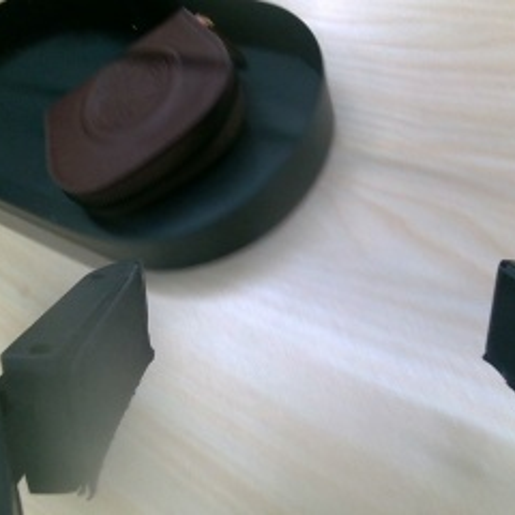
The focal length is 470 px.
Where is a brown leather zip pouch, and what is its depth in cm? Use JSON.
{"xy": [142, 127], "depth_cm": 22.1}
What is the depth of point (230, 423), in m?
0.177
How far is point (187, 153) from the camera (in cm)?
21.9
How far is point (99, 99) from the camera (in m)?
0.240
